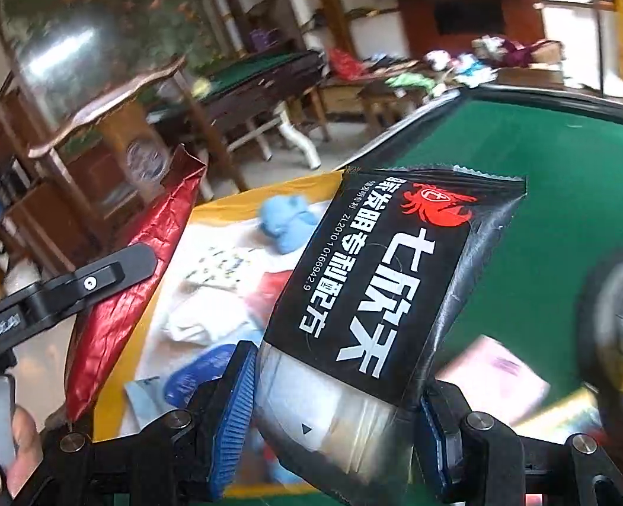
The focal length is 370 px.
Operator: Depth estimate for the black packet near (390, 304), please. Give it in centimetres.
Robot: 10.1 cm.
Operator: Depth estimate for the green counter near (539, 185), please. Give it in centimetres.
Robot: 34.1 cm.
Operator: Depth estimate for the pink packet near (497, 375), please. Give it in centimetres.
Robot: 18.9 cm.
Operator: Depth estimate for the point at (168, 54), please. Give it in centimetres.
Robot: 256.2 cm.
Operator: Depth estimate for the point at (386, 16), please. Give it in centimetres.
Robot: 227.9 cm.
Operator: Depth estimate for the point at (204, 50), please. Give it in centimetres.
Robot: 277.2 cm.
